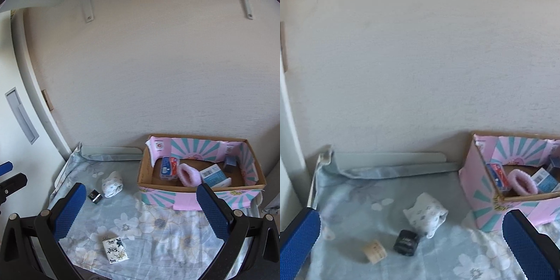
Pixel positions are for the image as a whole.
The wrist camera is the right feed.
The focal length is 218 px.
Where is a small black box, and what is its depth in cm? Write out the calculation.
Pixel: (406, 242)
Edges: (396, 238), (417, 247)
Apparent span = √((417 - 396)² + (247 - 238)²) = 23 px
True span ≈ 3.8 cm
Distance from the camera = focal length · true span / apparent span = 218 · 3.8 / 23 = 36.0 cm
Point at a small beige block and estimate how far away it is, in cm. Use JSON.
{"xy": [374, 251], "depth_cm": 34.0}
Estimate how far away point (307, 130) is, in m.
0.367
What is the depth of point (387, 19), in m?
0.267
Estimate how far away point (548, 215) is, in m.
0.382
